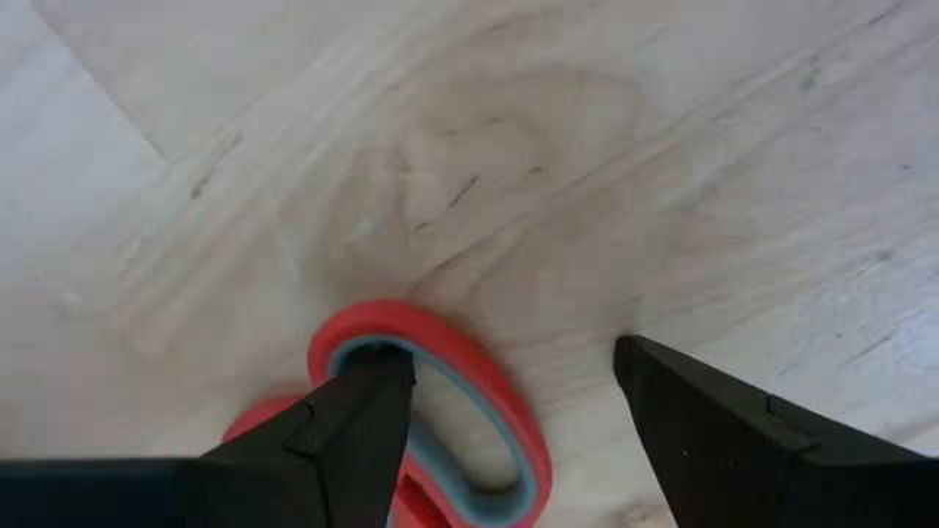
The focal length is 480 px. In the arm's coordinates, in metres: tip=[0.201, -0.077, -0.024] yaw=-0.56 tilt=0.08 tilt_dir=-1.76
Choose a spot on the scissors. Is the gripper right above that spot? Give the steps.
Scissors: pixel (437, 500)
Spot straight below the gripper: (517, 351)
Offset right in the picture ≈ -0.020 m
Offset up in the picture ≈ -0.032 m
Picture right, in the arm's axes = (cos(yaw), sin(yaw)) = (cos(-0.56), sin(-0.56)) = (0.847, -0.531)
Picture up, in the arm's axes = (-sin(yaw), cos(yaw)) = (0.531, 0.847)
Move = offset right · picture right + offset up · picture up = -0.020 · (0.847, -0.531) + (-0.032) · (0.531, 0.847) = (-0.034, -0.016) m
Target = tip + move = (0.201, -0.077) + (-0.034, -0.016) = (0.167, -0.093) m
Distance to move = √((-0.034)² + (-0.016)²) = 0.038 m
Lined up (within 0.02 m)? 0.038 ≥ 0.02, so no
